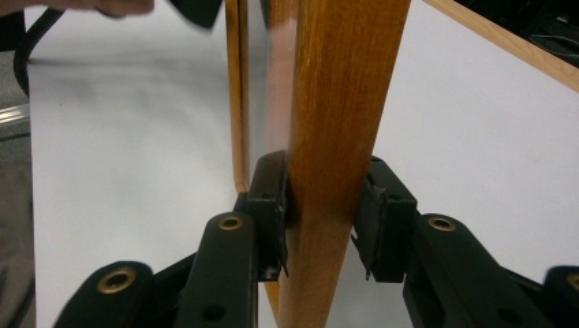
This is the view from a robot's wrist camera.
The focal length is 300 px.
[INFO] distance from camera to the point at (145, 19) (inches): 15
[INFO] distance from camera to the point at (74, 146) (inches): 10
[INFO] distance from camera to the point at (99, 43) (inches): 13
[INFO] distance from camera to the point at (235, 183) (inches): 9
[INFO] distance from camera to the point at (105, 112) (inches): 11
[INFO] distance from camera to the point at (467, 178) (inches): 9
